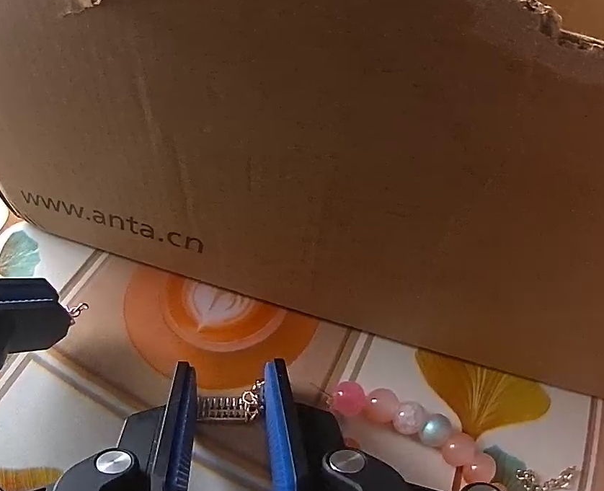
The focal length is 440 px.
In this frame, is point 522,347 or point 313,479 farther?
point 522,347

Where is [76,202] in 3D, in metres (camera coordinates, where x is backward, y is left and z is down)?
(-0.142, 0.079, -0.016)

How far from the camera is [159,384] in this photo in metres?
0.135

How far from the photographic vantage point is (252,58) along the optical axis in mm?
82

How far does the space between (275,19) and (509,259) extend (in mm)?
76

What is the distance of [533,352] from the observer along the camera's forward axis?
12.8 centimetres

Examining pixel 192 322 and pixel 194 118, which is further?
pixel 192 322

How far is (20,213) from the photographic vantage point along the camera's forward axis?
163 mm

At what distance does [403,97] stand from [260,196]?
0.047m

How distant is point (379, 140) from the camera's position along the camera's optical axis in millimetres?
89

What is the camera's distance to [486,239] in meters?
0.099

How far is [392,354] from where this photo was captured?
14.6 centimetres

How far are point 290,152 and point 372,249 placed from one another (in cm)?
3.5

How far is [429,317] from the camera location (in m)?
0.131

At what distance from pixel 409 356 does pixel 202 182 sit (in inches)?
3.53

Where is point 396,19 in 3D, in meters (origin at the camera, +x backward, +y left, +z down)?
(-0.068, -0.017, -0.038)

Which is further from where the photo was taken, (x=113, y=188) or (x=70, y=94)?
(x=113, y=188)

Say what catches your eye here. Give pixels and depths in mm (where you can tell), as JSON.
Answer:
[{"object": "matching earring", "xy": [225, 409], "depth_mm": 129}, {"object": "pink bead bracelet", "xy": [412, 425]}]
